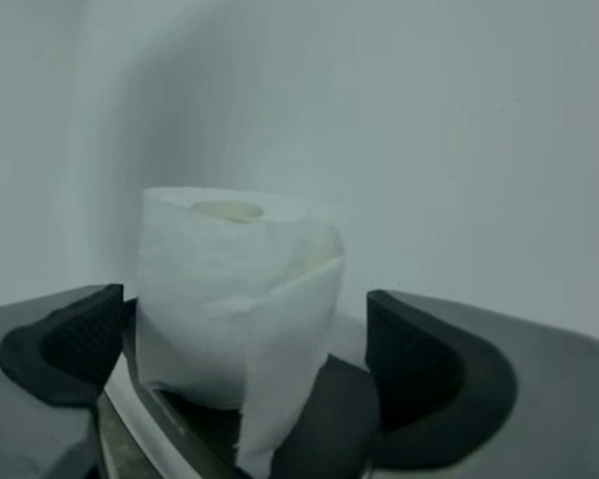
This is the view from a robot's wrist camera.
**How far would I have to move to get from the point at (131, 37) to the point at (297, 123) in a straight line? Give it in centimetres.**
~36.1 cm

**I'd like the distance from the camera to the point at (19, 230). Give it in centimetres.**
~54.3 cm

**The point at (432, 190) is it farther from camera than the point at (301, 141)? (yes/no)**
no

